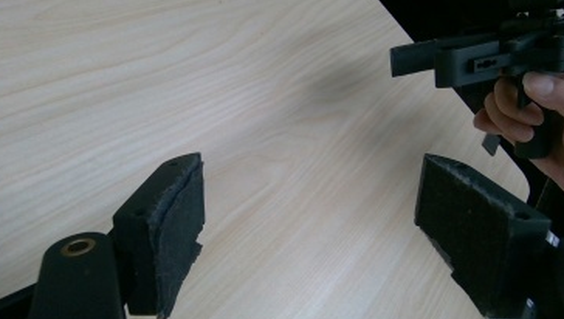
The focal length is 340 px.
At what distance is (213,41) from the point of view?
0.977 ft

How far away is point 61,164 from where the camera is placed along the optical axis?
0.202 meters

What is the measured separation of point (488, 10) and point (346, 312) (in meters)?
1.189

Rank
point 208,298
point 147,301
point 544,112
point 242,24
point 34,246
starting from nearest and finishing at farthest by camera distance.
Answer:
point 147,301
point 34,246
point 208,298
point 544,112
point 242,24

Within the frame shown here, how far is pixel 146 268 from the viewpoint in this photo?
6.6 centimetres

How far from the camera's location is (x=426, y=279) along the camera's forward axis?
299 millimetres

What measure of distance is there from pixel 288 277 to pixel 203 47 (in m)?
0.202

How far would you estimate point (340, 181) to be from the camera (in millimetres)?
299

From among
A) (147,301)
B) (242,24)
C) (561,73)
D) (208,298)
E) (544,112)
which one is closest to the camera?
(147,301)

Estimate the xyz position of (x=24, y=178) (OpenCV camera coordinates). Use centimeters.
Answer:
(-14.7, 1.1, 19.0)

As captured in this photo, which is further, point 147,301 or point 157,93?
point 157,93

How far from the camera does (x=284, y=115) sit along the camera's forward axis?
0.986 feet

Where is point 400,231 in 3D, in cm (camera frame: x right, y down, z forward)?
(10.9, 6.6, 30.9)

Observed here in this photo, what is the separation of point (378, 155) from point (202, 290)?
212 millimetres

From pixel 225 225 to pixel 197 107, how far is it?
3.72 inches

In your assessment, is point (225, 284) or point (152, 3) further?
point (152, 3)

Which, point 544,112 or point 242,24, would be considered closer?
point 544,112

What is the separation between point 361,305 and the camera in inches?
10.15

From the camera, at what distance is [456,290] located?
0.311 meters

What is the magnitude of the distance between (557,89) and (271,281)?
239mm

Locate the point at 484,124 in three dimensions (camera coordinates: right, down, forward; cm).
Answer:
(18.0, -3.1, 29.8)

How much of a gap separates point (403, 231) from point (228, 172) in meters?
0.173

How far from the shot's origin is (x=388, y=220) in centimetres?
30.7
